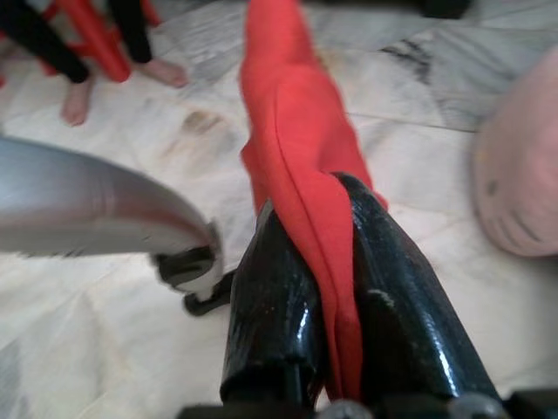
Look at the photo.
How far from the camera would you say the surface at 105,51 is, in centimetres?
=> ~103.5 centimetres
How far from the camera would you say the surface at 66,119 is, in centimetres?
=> ~104.3 centimetres
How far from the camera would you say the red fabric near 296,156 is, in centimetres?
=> ~7.5 centimetres
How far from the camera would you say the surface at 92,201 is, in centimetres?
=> ~30.4 centimetres
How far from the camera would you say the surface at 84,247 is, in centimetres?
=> ~33.2 centimetres
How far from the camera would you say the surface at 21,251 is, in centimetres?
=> ~29.5 centimetres
